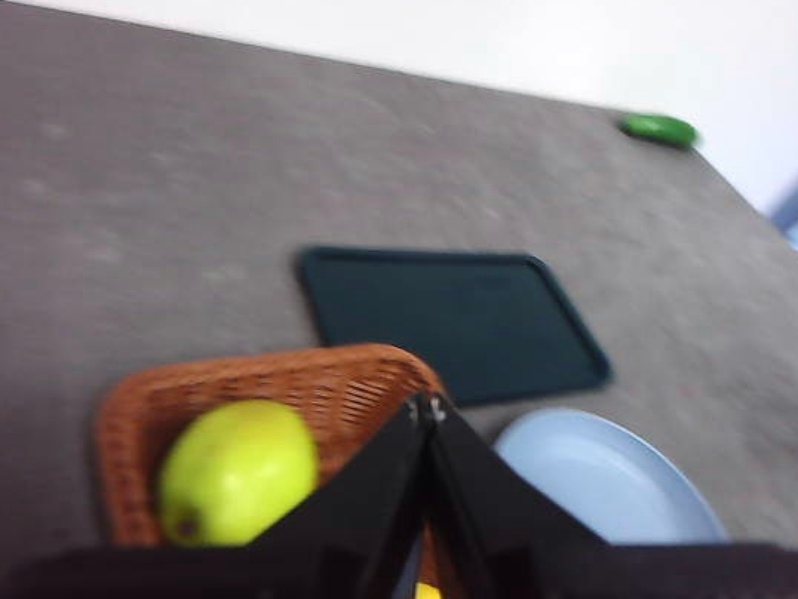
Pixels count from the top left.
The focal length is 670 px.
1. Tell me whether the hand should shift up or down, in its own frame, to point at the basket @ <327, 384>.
Down.
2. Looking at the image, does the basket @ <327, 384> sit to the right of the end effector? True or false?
False.
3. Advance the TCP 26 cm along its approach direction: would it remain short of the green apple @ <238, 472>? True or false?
False.
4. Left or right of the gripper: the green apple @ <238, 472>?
Left.
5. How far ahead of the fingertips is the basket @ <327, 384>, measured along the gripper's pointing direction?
25 cm.
